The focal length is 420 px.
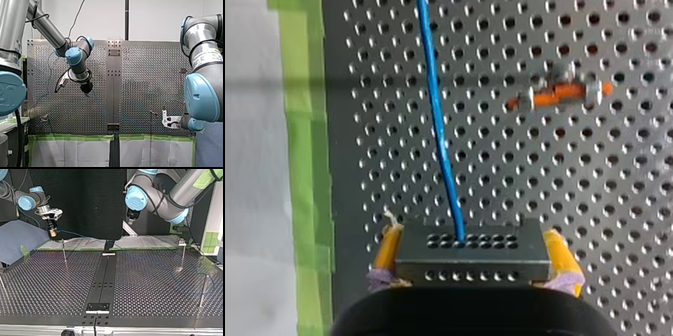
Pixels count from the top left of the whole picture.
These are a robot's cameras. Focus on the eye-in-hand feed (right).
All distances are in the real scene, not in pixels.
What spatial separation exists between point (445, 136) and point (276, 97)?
0.16 m

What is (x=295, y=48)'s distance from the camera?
36.7 cm

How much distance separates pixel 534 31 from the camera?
0.31m

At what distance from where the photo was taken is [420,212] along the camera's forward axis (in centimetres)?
37.4

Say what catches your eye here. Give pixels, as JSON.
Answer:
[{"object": "blue cable", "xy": [438, 140]}]

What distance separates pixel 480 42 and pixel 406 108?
8.1 centimetres

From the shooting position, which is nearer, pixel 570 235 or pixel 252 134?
pixel 570 235

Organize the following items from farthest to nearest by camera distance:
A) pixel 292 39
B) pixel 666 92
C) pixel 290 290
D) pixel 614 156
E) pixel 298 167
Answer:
pixel 290 290 → pixel 298 167 → pixel 292 39 → pixel 614 156 → pixel 666 92

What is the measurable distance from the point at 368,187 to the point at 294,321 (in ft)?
0.58

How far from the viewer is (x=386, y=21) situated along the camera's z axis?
0.34m

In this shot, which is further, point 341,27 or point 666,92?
point 341,27

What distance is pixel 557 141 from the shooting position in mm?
327

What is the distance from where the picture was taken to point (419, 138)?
0.36m

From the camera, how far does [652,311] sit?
0.34 metres

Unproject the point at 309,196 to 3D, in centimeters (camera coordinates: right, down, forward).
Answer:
(-13.0, 2.7, 40.0)

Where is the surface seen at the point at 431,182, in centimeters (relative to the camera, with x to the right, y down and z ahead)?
(-1.5, 1.3, 36.4)

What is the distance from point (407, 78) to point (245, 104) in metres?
0.16

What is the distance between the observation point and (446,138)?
1.150ft
